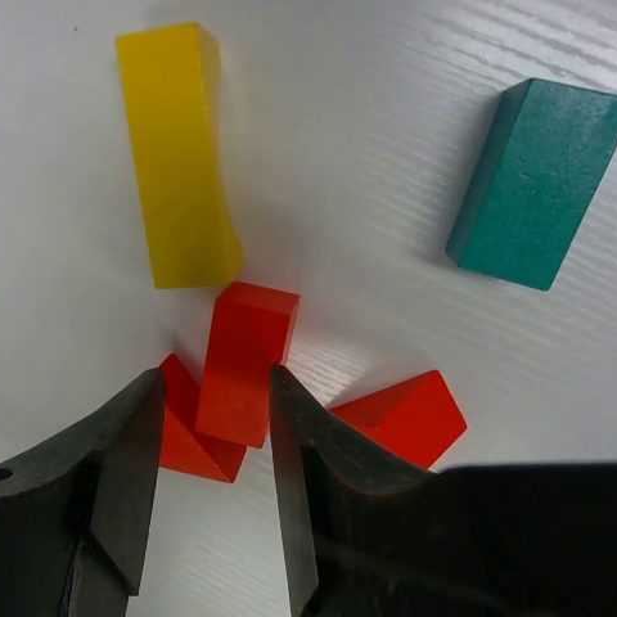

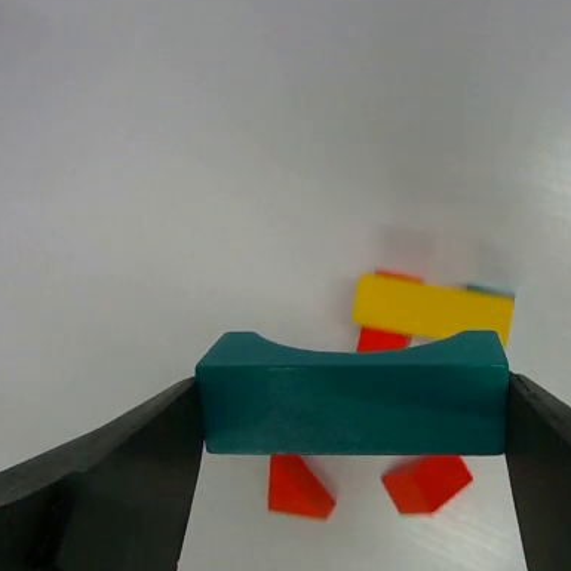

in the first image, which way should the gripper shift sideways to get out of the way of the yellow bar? Right.
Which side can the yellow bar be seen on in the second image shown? Right.
